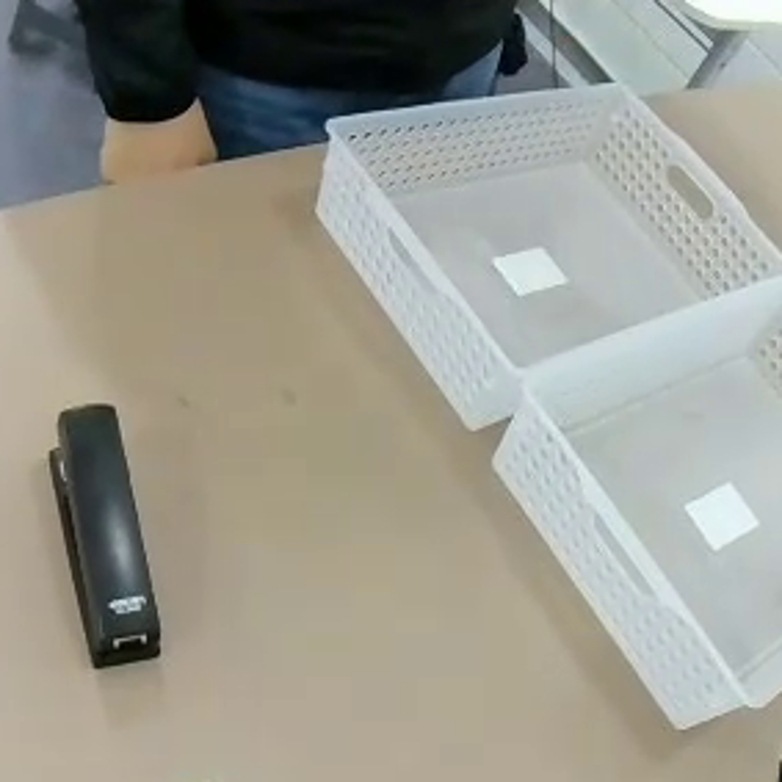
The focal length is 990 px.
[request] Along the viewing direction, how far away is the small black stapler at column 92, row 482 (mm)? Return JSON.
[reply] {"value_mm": 428}
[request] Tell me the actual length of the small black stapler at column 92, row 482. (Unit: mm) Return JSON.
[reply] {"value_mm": 118}
